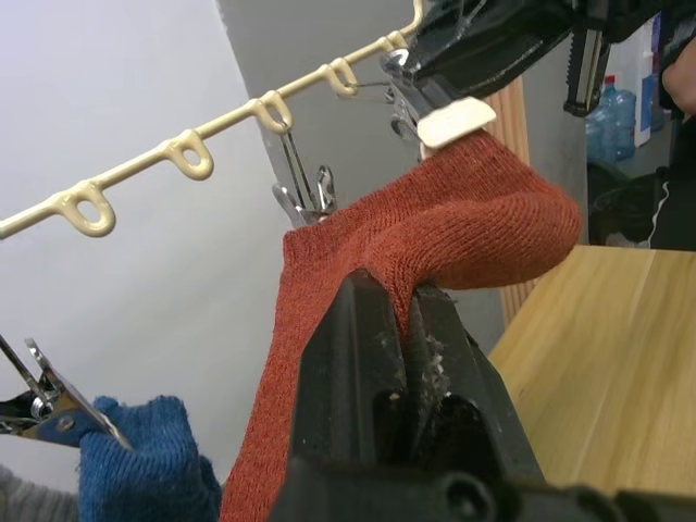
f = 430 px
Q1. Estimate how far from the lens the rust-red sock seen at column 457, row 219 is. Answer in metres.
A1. 0.091 metres

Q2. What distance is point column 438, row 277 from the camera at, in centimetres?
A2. 8.8 centimetres

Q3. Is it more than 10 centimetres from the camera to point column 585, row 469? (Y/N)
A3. Y

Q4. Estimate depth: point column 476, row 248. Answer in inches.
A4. 3.5 inches

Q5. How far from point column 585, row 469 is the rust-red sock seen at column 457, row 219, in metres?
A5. 0.277 metres

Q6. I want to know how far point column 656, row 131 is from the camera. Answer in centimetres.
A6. 106.3 centimetres

